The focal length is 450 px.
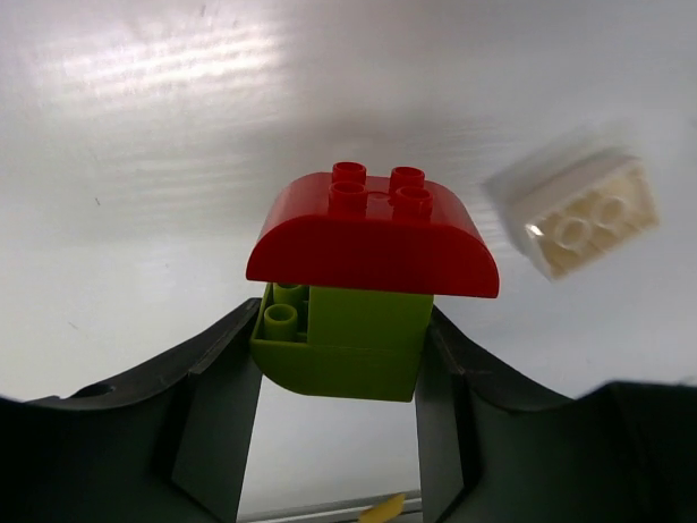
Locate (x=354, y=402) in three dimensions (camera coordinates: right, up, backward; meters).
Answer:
(0.003, -0.073, -0.230)

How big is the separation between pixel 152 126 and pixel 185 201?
0.030 metres

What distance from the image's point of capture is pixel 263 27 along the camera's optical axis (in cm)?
15.5

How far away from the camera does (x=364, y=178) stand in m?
0.119

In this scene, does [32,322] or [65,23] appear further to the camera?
[32,322]

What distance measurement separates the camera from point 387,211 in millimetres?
107

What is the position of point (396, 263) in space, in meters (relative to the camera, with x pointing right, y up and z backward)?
(0.011, -0.001, -0.106)

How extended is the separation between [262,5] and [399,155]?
0.073 meters

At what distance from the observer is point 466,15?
158mm

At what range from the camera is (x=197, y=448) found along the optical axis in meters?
0.090

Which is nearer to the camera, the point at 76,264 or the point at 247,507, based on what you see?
the point at 76,264

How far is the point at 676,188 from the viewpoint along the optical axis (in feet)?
0.626

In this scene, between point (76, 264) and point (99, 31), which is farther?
point (76, 264)

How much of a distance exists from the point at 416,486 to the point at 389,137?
0.202 m

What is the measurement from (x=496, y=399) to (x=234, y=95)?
142 millimetres

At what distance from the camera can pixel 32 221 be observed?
0.179m

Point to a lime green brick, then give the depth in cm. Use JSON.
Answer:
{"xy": [370, 320], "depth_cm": 11.6}

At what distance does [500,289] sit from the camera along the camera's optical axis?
0.207 m
